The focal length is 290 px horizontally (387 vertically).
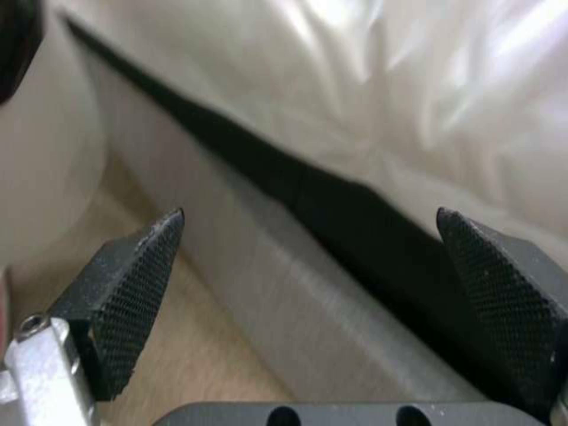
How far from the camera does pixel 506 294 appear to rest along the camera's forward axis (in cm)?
8.5

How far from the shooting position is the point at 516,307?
0.082 metres

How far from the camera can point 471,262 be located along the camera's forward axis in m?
0.099

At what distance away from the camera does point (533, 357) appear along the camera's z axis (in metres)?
0.076
